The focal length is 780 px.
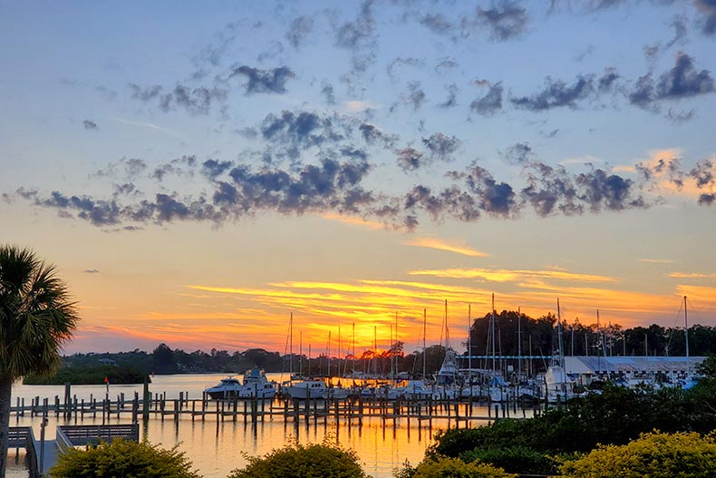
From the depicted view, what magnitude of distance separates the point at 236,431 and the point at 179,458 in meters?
59.0

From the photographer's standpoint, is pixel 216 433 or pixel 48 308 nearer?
pixel 48 308

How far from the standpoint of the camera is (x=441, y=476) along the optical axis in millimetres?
13047

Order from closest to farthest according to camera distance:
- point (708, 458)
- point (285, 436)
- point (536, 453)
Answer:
point (708, 458)
point (536, 453)
point (285, 436)

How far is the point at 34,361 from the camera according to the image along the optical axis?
64.2 feet

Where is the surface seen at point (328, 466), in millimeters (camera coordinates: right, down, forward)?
(-539, 4160, 14203)

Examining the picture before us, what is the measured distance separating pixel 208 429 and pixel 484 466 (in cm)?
6277

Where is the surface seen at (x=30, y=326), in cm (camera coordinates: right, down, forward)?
(-807, 216, 1912)

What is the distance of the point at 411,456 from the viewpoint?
176ft

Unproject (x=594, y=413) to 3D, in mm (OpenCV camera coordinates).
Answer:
(6815, 5023, 22422)

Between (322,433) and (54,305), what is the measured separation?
175 feet

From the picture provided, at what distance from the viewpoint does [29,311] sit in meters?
19.7

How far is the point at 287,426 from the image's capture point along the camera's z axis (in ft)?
251

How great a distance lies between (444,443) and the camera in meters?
22.4

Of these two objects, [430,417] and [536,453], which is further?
[430,417]

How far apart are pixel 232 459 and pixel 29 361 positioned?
34.5m

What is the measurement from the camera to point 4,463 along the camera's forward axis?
64.0 feet

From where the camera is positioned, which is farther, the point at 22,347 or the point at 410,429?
the point at 410,429

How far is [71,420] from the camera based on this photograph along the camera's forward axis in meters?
78.8

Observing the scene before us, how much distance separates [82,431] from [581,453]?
2158 centimetres

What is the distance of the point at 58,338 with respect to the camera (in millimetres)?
20203

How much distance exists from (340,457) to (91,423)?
68.2m

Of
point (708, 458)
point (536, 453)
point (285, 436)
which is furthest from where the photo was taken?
point (285, 436)
